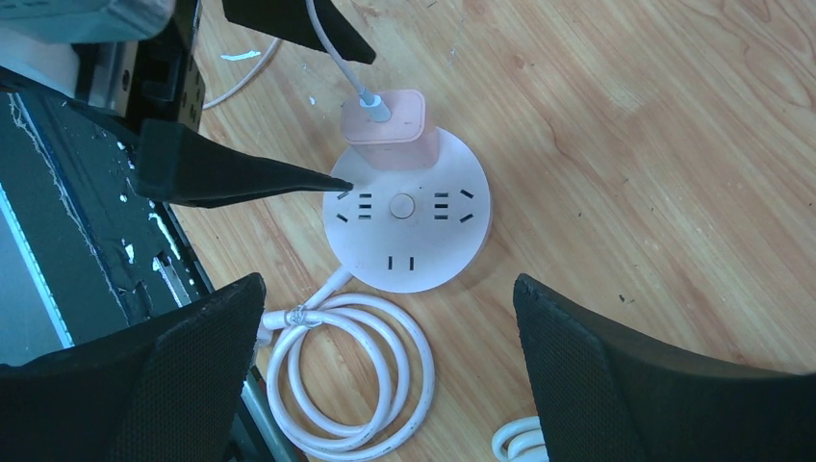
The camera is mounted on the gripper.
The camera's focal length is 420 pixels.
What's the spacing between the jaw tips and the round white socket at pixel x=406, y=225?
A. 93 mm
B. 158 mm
A. 93 mm
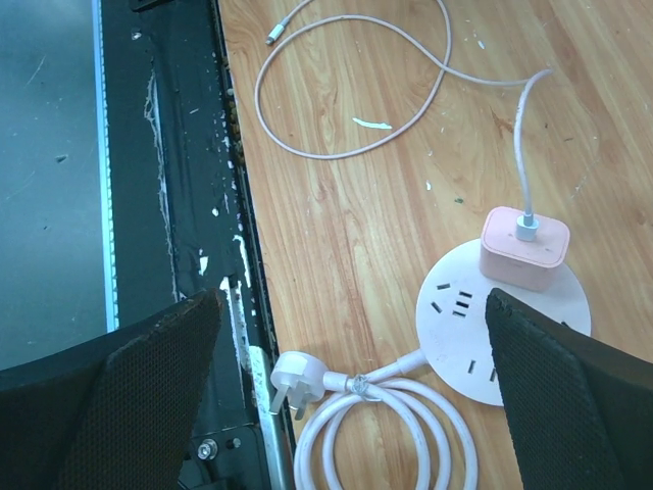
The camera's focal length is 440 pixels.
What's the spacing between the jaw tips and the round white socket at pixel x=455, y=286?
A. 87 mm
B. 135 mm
B. 135 mm
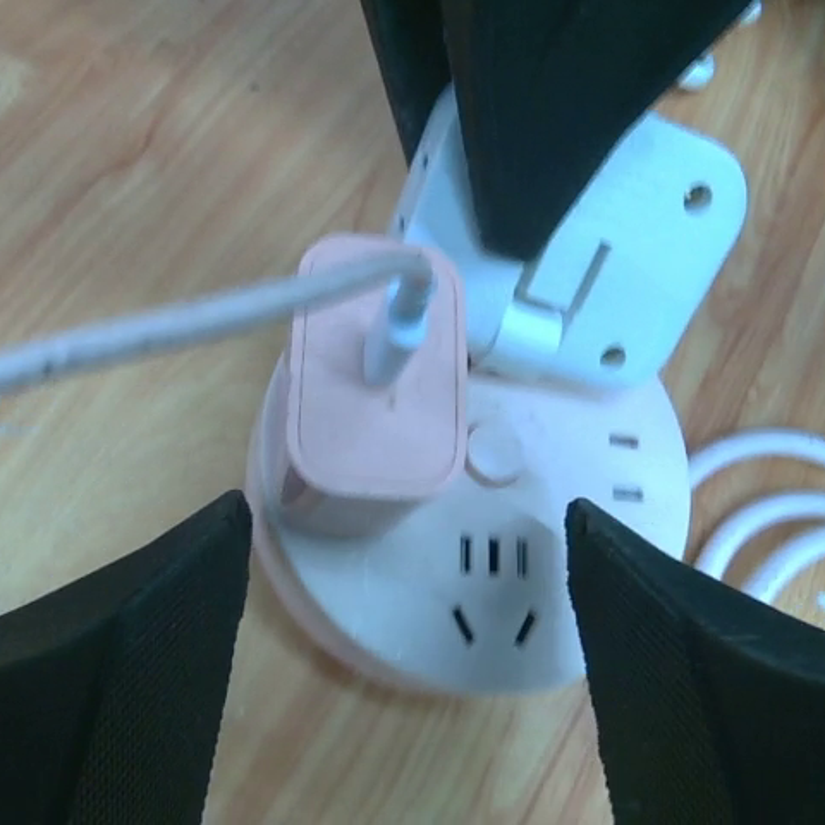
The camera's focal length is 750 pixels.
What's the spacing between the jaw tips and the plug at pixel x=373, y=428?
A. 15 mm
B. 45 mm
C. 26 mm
B. 45 mm
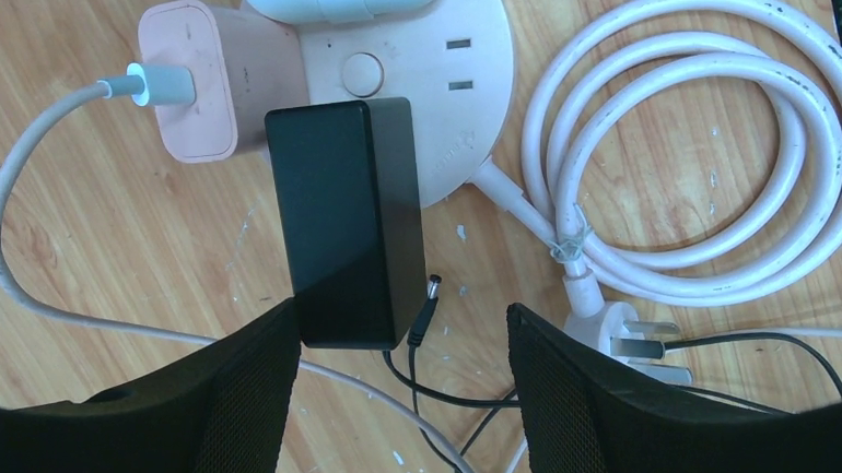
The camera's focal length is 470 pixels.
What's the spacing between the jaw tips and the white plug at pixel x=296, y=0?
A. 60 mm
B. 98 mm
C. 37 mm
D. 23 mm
B. 98 mm
